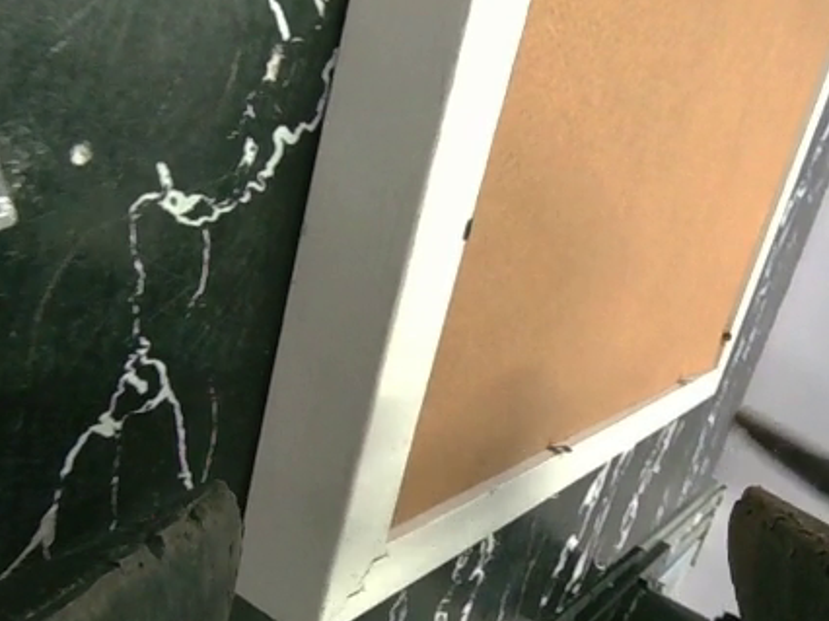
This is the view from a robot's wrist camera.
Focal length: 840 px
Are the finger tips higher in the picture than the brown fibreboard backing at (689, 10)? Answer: no
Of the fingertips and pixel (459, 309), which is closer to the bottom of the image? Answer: the fingertips
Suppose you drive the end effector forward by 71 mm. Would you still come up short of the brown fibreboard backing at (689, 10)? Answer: yes
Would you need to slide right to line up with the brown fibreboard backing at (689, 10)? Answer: yes
